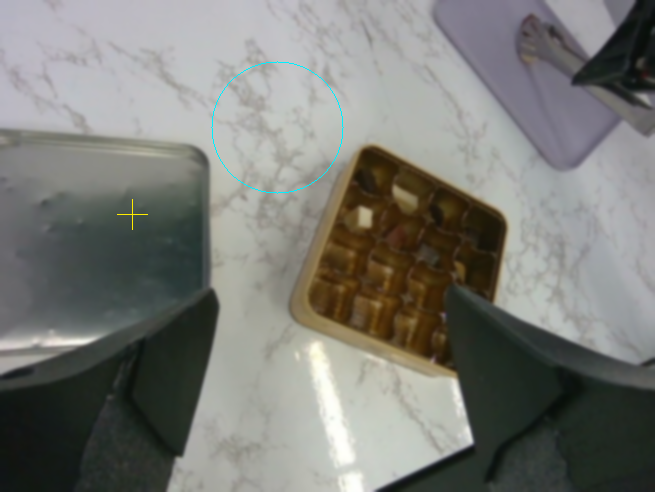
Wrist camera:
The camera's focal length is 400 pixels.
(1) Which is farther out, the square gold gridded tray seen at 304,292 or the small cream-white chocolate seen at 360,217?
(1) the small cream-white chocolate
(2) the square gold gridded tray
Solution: 1
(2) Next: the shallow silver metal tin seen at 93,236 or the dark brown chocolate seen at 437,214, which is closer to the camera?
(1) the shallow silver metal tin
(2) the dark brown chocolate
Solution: 1
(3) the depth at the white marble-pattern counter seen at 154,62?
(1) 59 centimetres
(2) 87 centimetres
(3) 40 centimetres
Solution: 3
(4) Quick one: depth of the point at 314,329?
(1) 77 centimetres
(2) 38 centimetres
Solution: 2
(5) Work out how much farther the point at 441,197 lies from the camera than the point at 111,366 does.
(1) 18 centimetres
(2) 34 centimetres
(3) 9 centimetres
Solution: 2
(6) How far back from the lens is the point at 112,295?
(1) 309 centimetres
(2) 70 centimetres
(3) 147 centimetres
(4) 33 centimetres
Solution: 4
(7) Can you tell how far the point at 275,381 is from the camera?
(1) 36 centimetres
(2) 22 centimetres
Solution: 1
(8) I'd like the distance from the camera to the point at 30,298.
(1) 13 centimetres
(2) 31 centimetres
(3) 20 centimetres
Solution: 2
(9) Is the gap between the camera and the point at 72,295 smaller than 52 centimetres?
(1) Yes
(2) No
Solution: 1
